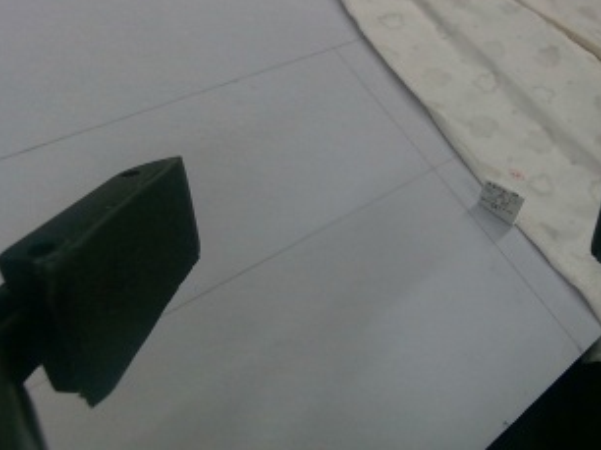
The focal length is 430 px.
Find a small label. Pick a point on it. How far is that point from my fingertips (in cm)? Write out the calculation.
Where the fingertips would meet: at (384, 195), depth ≈ 10.8 cm
Small label: at (501, 201), depth ≈ 19.9 cm
Forward = object depth − fingertip depth = 19.9 − 10.8 = 9.1 cm
Right of the fingertips ≈ 5.9 cm
Down from the fingertips ≈ -0.1 cm
Straight-line distance = √(forward² + right² + down²) = √(9.1² + 5.9² + (-0.1)²) = 10.8 cm
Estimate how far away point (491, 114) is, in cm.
23.8
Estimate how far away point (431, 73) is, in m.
0.244
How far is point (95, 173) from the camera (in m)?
0.179
